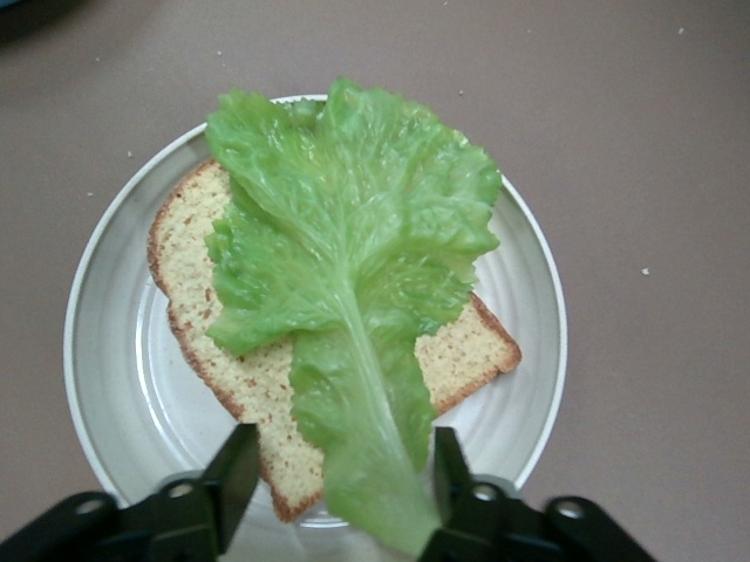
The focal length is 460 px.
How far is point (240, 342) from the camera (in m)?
0.169
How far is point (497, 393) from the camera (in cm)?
19.5
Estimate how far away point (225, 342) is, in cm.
17.2
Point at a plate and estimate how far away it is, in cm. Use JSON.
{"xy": [104, 350], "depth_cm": 18.6}
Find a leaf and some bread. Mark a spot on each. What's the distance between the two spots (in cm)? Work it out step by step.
Leaf: at (353, 259), depth ~ 16.6 cm
Bread: at (193, 281), depth ~ 18.3 cm
Difference across the image ~ 6.6 cm
Depth difference = 18.3 - 16.6 = 1.7 cm
Total distance = sqrt(difference across the image**2 + depth difference**2) = sqrt(6.6**2 + 1.7**2) = 6.8 cm
